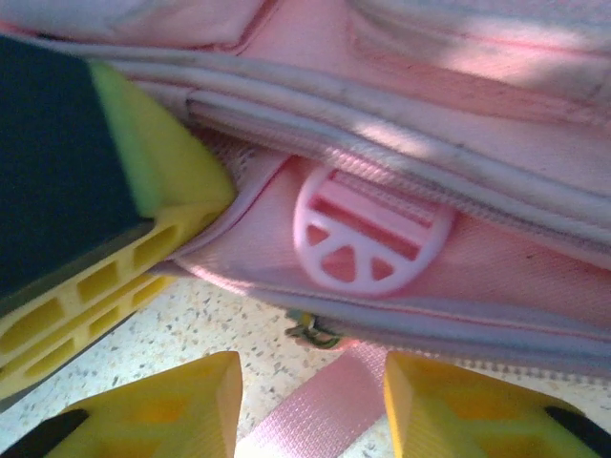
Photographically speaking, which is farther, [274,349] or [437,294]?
[274,349]

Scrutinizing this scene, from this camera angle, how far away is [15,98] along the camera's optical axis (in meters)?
0.057

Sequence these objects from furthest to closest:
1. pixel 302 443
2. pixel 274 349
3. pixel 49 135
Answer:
1. pixel 274 349
2. pixel 302 443
3. pixel 49 135

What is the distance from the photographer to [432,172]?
0.071m

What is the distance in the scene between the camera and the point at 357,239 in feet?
0.255

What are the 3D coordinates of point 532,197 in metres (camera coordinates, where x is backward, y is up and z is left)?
(-0.067, 0.006, -0.041)

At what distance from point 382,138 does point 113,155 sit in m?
0.049

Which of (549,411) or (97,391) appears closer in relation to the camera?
(549,411)

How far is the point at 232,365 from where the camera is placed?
84mm

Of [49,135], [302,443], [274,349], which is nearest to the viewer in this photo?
[49,135]

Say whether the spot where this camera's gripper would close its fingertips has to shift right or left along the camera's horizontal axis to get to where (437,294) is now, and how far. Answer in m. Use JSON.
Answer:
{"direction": "right", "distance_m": 0.025}

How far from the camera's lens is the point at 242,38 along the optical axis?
0.090m

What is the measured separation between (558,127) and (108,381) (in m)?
0.194

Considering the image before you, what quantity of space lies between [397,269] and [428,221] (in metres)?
0.011

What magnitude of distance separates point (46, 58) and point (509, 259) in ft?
0.300

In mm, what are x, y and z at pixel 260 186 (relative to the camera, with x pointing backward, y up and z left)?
(-85, 11, 11)

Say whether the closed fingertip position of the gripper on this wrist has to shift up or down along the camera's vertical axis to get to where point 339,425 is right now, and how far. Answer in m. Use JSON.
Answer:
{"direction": "down", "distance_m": 0.030}

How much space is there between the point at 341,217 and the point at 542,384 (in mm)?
107

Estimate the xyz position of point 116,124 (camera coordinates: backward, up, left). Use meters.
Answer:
(-0.064, 0.019, 0.033)

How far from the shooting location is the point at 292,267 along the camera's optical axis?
8.0 cm

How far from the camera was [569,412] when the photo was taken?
0.061 metres

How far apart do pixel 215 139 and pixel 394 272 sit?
0.052 meters

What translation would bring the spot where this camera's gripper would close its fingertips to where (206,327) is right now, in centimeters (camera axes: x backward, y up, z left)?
(-7.3, -0.8, 4.6)

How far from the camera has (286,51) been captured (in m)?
0.088

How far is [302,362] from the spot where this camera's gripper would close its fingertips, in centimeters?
6.2

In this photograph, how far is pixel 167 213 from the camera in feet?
0.208

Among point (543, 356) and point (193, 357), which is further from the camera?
point (193, 357)
